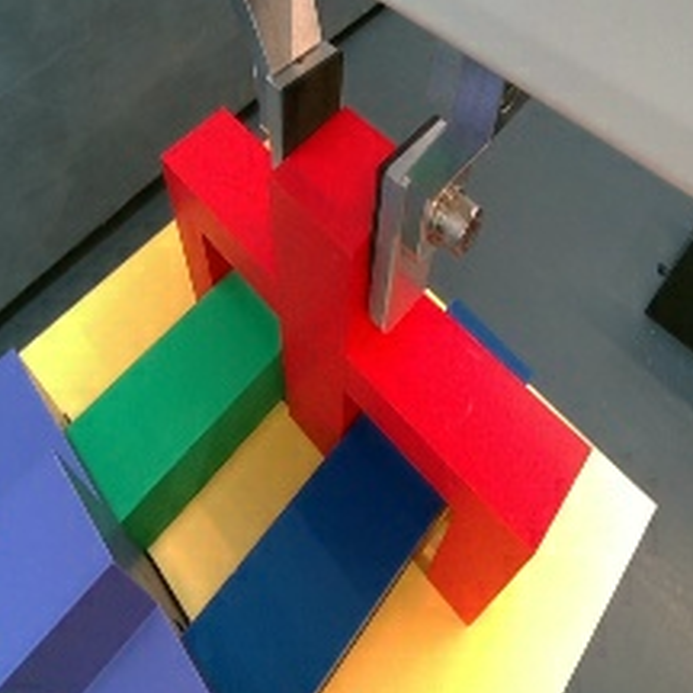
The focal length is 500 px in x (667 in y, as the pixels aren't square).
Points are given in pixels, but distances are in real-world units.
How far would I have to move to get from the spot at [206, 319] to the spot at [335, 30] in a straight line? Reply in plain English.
About 11.0 inches, straight-line.
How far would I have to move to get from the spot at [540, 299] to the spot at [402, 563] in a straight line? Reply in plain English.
About 7.7 inches, straight-line.
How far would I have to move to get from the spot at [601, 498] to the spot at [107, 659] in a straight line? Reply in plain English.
About 7.1 inches, straight-line.
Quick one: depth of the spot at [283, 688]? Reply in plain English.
5.6 inches.
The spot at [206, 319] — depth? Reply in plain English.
7.7 inches.
